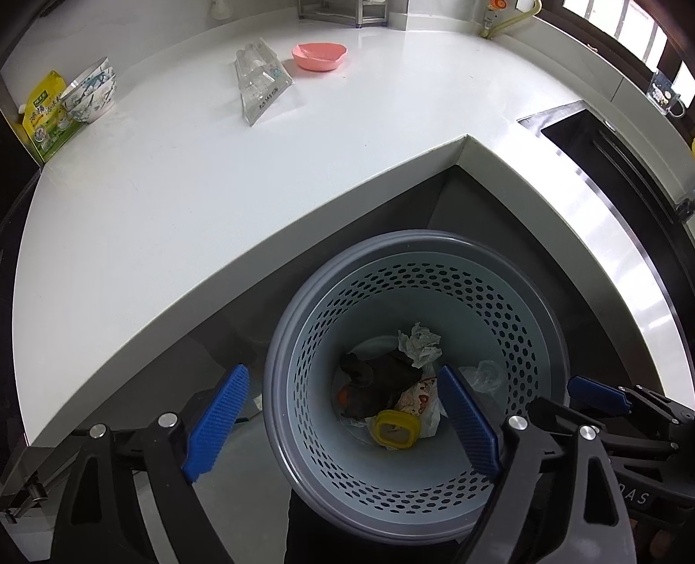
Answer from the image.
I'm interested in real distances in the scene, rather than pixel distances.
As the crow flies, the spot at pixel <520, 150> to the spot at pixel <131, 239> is 326 millimeters.
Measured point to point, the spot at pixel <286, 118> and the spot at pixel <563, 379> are 334 millimeters apart.
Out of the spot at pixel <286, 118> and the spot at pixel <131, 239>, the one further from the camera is the spot at pixel <286, 118>.
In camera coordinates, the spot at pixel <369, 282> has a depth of 261 millimeters.
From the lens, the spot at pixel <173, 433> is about 61 millimeters away.
